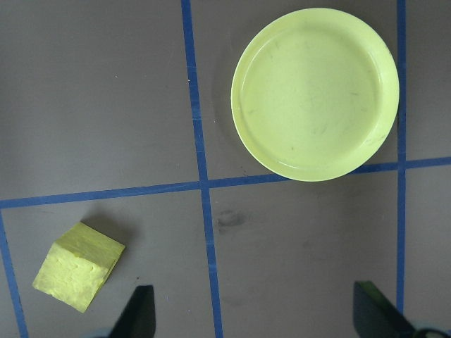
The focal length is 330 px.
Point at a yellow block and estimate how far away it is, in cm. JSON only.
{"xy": [78, 266], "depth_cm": 33.1}
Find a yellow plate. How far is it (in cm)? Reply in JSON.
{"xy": [315, 94], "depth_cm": 36.7}
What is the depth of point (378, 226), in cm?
40.2
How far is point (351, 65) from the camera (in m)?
0.36
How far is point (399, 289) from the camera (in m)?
0.42
